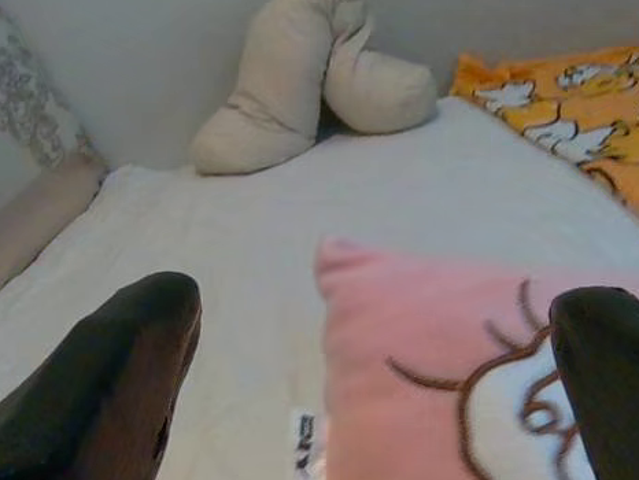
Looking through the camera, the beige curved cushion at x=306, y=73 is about 1056 mm away.
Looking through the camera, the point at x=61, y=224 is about 1042 mm away.
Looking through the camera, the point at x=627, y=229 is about 573 mm away.
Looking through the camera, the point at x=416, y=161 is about 901 mm away.
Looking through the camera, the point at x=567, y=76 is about 1079 mm away.
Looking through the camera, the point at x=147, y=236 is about 879 mm away.
